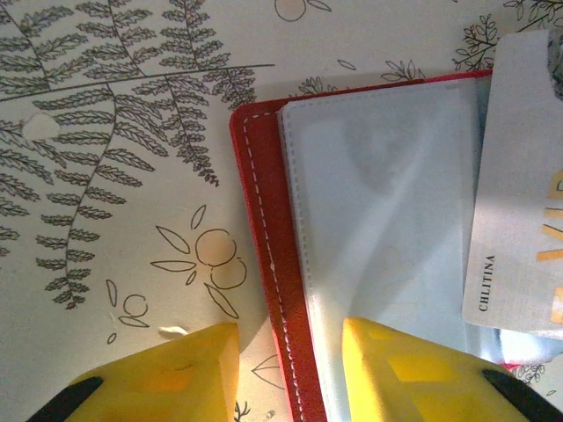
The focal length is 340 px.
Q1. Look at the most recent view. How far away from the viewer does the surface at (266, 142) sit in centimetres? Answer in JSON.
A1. {"answer_cm": 8.4}

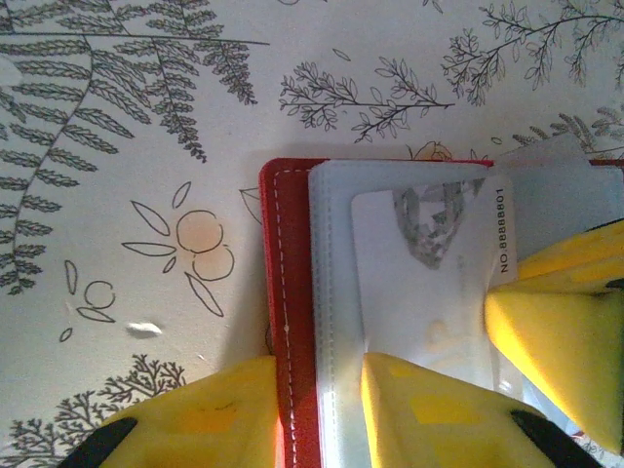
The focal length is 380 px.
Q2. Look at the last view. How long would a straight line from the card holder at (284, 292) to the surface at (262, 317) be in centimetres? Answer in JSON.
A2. {"answer_cm": 1.0}

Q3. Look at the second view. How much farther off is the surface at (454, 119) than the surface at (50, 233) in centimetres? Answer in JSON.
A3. {"answer_cm": 4.7}

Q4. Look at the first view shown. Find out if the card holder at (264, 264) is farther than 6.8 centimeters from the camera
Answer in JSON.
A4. {"answer": true}

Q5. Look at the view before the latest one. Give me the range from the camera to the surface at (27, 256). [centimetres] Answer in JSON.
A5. {"answer_cm": 7.8}

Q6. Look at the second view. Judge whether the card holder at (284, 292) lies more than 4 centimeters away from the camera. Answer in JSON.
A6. {"answer": true}

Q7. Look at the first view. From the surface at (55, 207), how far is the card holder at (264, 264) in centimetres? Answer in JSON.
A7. {"answer_cm": 5.1}

